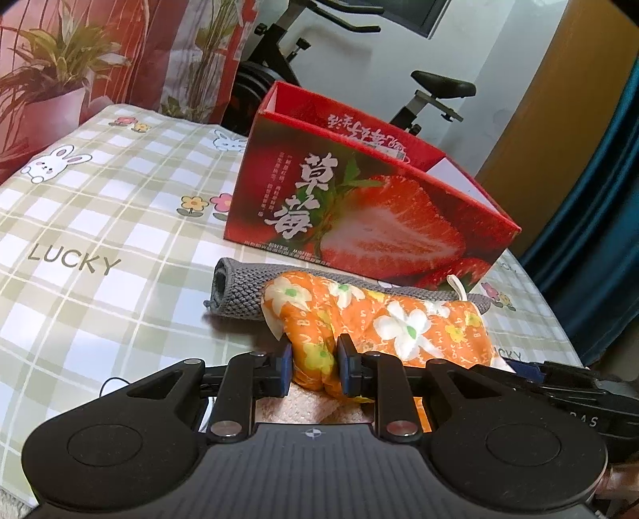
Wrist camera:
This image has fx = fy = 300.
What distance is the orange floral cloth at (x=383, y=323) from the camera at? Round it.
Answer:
Along the camera's viewing axis, the orange floral cloth at (x=383, y=323) is 19 cm out.
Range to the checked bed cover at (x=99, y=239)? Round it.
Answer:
The distance from the camera to the checked bed cover at (x=99, y=239) is 22 cm.
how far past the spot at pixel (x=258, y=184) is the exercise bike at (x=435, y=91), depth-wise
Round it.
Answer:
Relative to the camera, the exercise bike at (x=435, y=91) is deeper than the spot at pixel (x=258, y=184) by 62 cm.
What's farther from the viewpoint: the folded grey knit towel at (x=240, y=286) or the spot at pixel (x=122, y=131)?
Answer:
For the folded grey knit towel at (x=240, y=286) versus the spot at pixel (x=122, y=131), the deeper object is the spot at pixel (x=122, y=131).
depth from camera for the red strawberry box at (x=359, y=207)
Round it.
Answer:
The depth of the red strawberry box at (x=359, y=207) is 26 cm.
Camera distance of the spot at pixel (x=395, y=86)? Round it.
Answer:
From where the picture was taken, the spot at pixel (x=395, y=86) is about 113 cm away.
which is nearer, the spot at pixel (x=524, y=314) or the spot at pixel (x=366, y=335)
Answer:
Weighing the spot at pixel (x=524, y=314) against the spot at pixel (x=366, y=335) for camera distance, the nearer is the spot at pixel (x=366, y=335).
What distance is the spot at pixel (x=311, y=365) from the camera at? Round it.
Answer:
The depth at the spot at pixel (x=311, y=365) is 14 cm.
